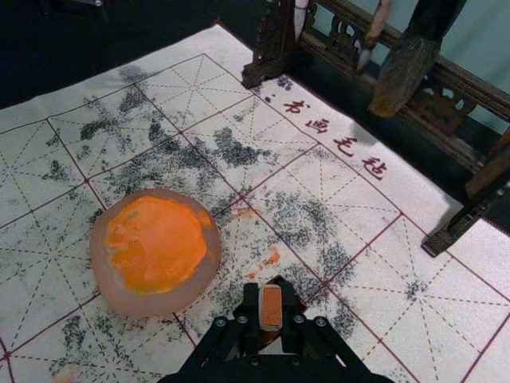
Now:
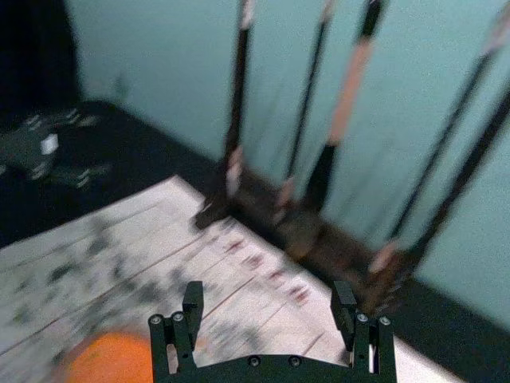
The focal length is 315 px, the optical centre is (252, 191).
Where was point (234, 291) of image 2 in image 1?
[293, 159]
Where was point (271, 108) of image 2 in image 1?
out of view
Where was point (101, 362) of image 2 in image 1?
[141, 224]
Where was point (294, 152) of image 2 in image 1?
out of view
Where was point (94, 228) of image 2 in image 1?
[127, 80]
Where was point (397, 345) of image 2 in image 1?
[499, 233]
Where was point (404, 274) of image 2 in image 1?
out of view
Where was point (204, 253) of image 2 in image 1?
[255, 114]
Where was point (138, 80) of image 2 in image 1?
out of view
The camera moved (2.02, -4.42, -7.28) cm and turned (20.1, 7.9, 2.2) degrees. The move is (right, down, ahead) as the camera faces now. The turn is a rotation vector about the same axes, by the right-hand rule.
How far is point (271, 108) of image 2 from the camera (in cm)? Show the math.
Match in image 1: out of view, so can't triangulate
Estimated depth ≈ 48.7 cm
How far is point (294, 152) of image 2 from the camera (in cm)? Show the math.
Match in image 1: out of view, so can't triangulate
Estimated depth ≈ 31.9 cm
